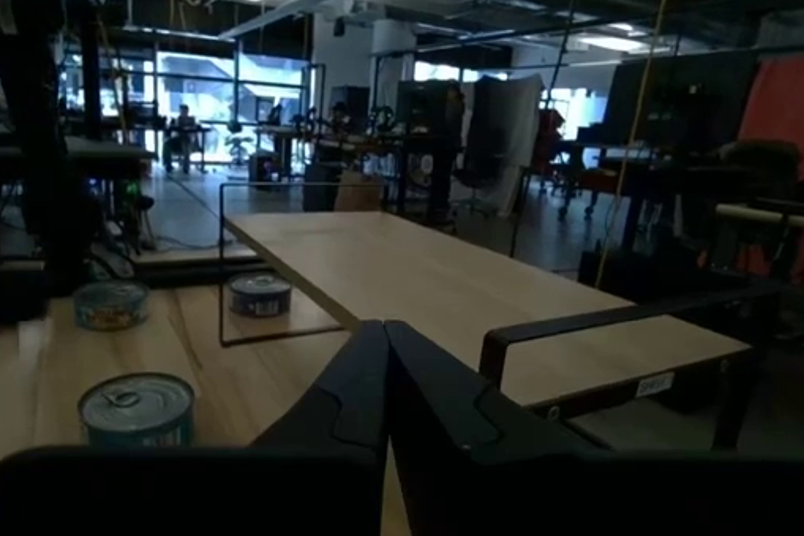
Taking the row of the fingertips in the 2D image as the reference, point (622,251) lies above it.
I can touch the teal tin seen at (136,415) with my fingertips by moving 6.1 in to the left, 7.3 in down and 8.4 in forward.
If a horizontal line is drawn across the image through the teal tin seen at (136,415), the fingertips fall above it.
